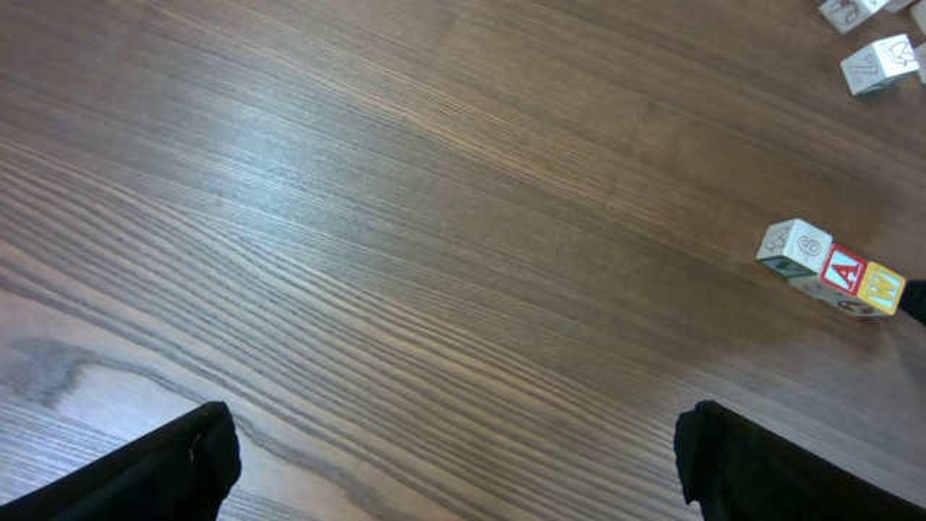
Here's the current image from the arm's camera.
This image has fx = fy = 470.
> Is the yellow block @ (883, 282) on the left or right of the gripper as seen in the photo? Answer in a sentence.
The lateral correction needed for the yellow block @ (883, 282) is to the right.
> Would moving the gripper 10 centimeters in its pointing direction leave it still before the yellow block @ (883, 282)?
yep
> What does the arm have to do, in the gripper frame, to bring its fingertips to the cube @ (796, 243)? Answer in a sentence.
The hand-frame displacement from the fingertips to the cube @ (796, 243) is 23.4 centimeters right, 6.0 centimeters down and 22.9 centimeters forward.
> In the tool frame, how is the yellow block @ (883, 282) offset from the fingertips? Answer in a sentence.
Using the gripper's own axes, the move from the fingertips to the yellow block @ (883, 282) is 29.7 centimeters right, 8.6 centimeters down and 21.9 centimeters forward.
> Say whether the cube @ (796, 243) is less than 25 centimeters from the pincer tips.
nope
